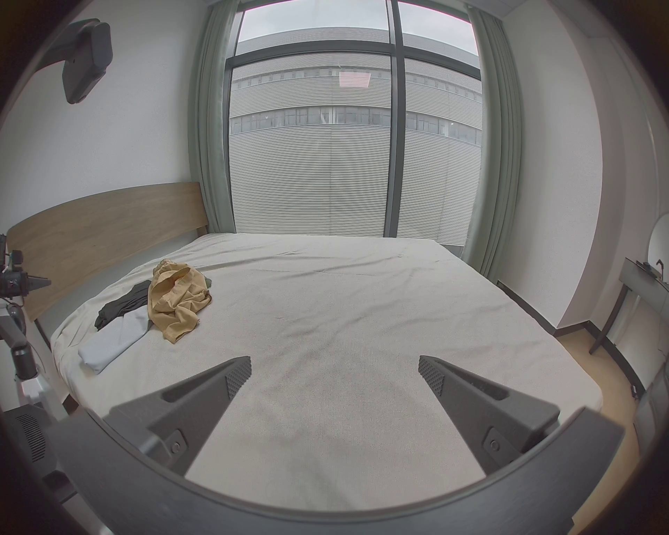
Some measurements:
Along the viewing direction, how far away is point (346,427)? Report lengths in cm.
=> approx. 24.3 cm
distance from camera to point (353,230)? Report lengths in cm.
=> approx. 156.5 cm
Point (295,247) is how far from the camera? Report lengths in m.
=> approx. 1.084 m
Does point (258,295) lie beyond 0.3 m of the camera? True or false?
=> true
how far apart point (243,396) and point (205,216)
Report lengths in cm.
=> approx. 162.4 cm
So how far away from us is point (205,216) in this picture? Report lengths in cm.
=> approx. 136.6 cm
